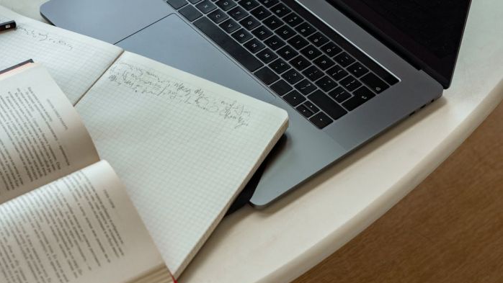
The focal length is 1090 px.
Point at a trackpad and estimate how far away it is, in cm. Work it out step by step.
Position in the image: (192, 55)
Opposite edges: (139, 32), (273, 96)
Size in the image = sqrt((273 - 139)^2 + (96 - 32)^2) = 148 px
Actual size: about 15.9 cm
Depth = focal length * actual size / size in the image = 1090 * 15.9 / 148 = 117.1 cm
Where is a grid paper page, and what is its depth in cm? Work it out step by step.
Position in the image: (177, 147)
Opposite edges: (119, 58), (223, 216)
Size in the image = sqrt((223 - 119)^2 + (216 - 58)^2) = 189 px
Actual size: about 18.5 cm
Depth = focal length * actual size / size in the image = 1090 * 18.5 / 189 = 106.7 cm
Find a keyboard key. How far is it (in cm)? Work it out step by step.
Position in the image: (228, 44)
Opposite edges: (197, 19), (259, 68)
Size in the image = sqrt((259 - 197)^2 + (68 - 19)^2) = 79 px
Actual size: about 8.3 cm
Depth = focal length * actual size / size in the image = 1090 * 8.3 / 79 = 114.5 cm
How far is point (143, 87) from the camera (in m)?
1.113
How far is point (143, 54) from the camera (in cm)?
116.4
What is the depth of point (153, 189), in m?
1.035
